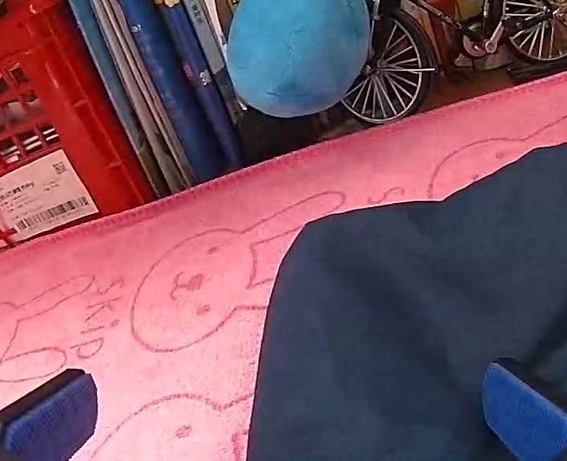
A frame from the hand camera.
Give a pixel on the model bicycle, and its distance along the optical axis in cm.
(x=471, y=11), 29 cm
How far does the blue plush ball lie from the point of view of this shot? A rough figure will do.
Approx. 25 cm
Locate a pink bunny-print mat and estimate the distance from the camera (cm).
(x=105, y=290), 27 cm
